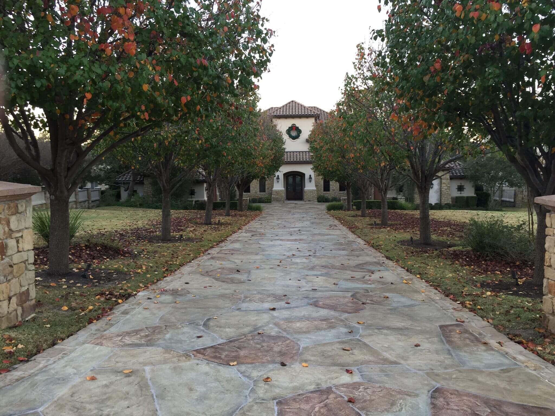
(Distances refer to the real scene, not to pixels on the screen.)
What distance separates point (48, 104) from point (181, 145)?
5.79m

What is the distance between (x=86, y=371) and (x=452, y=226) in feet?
57.2

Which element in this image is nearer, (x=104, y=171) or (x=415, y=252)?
(x=415, y=252)

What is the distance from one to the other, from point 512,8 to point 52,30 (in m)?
6.08

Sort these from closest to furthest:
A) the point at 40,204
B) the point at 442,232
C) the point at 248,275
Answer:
the point at 248,275
the point at 442,232
the point at 40,204

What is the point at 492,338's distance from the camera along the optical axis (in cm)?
489

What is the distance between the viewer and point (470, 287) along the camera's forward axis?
7.23 meters

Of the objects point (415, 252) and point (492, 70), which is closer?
point (492, 70)

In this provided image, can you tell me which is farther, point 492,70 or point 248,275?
point 248,275

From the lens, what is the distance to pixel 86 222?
19.0m

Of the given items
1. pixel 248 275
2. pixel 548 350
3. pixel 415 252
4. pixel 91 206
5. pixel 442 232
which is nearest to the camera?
pixel 548 350

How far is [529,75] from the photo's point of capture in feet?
21.4

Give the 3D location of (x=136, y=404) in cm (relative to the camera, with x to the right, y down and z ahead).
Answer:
(-107, 149, 333)

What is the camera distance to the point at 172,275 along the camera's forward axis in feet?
27.5

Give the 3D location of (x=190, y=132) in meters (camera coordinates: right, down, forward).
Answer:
(-2.11, -1.85, 10.66)

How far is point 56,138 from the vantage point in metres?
7.54

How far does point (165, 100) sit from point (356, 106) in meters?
7.37

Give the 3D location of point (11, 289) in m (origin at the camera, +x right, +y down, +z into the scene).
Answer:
(-3.01, 0.92, 4.95)

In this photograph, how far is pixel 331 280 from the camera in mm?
7914

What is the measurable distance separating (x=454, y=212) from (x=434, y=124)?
22.8 m

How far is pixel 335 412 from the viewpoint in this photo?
3230mm

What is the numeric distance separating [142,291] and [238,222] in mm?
13190

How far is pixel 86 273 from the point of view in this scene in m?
7.80
